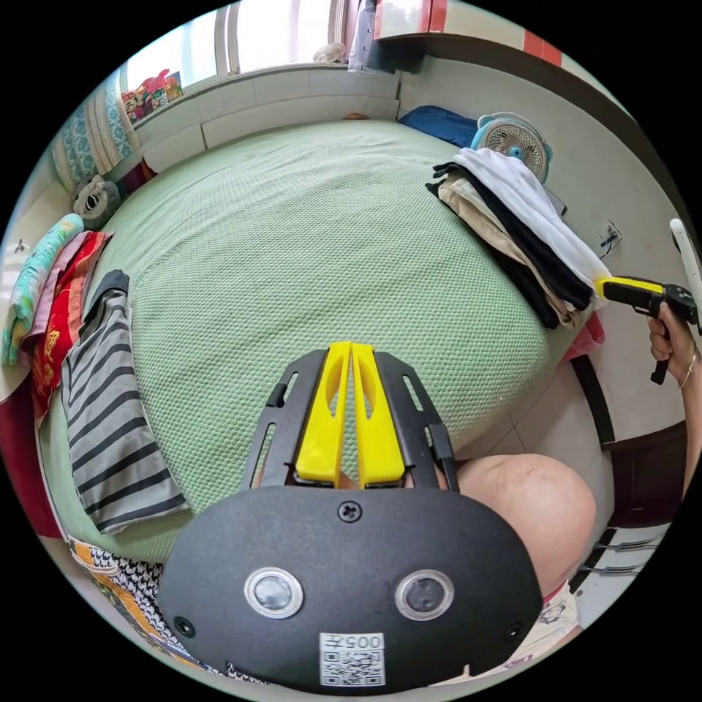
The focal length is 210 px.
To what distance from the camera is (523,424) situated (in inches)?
31.13

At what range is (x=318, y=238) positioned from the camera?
334mm

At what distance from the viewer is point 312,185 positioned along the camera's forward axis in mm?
401

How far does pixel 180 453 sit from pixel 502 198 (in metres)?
0.66

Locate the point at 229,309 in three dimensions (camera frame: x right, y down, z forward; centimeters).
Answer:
(-19.0, -7.0, 27.7)

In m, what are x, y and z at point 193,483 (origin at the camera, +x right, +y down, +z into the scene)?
(-0.224, 0.180, 0.200)

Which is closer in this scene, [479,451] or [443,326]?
[443,326]

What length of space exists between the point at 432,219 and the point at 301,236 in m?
0.28

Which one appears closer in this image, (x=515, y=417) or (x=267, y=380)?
(x=267, y=380)

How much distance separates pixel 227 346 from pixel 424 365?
0.27m

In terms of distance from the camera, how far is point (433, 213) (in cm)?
37.4

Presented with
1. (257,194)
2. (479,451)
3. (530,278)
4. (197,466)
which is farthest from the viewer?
(479,451)

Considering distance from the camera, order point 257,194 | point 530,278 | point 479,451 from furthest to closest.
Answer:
point 479,451
point 257,194
point 530,278

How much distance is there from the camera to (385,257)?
32.4 centimetres

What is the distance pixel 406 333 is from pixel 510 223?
0.947 feet

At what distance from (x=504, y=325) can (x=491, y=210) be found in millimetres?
219

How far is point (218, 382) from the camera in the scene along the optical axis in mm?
246

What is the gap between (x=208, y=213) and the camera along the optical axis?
363 millimetres

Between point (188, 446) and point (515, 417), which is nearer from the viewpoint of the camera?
point (188, 446)

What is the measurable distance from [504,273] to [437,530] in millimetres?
453

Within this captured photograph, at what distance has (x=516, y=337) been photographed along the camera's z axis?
0.938ft

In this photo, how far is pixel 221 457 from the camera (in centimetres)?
21.8

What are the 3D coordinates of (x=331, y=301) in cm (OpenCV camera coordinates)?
(-3.1, -7.8, 29.2)
